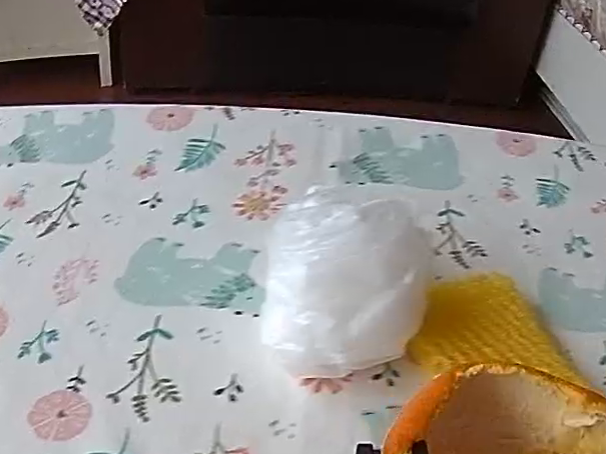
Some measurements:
the white plastic bag at [349, 258] aperture needed	0.052 m
the white plastic bag at [349, 258] depth	0.193 m
closest to lens, the floral cloth at [26, 416] or the small orange peel at [483, 421]	the small orange peel
